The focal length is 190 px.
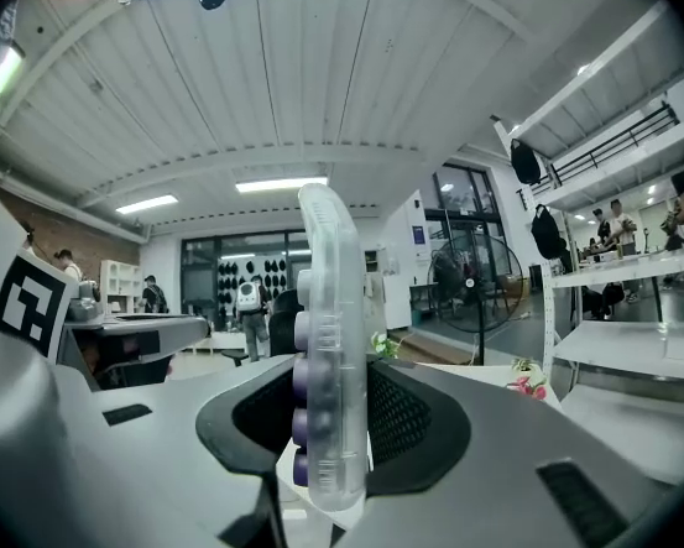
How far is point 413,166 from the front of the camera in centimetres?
245.3

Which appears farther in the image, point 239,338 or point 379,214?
point 379,214

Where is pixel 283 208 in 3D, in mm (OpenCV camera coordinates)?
(-1192, -1340, 3568)

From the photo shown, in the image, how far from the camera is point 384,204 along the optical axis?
3773 millimetres

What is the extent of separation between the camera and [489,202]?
207.98 inches

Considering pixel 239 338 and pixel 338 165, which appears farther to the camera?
pixel 239 338

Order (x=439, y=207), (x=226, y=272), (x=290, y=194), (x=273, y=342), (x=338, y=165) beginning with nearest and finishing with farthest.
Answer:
(x=273, y=342), (x=338, y=165), (x=290, y=194), (x=226, y=272), (x=439, y=207)

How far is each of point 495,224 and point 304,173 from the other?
6401 mm

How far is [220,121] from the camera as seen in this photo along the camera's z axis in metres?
1.334

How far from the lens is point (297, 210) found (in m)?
3.762

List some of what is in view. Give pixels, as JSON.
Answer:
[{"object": "calculator", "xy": [332, 354]}]

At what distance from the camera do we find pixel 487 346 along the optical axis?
1751mm

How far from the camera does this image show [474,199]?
16.889 ft

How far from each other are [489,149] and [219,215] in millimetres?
8119

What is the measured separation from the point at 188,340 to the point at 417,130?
266.9 centimetres

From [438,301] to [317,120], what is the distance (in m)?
3.950

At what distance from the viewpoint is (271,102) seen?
4.178 feet

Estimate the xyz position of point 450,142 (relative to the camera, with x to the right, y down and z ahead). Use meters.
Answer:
(1.302, -1.528, 1.728)
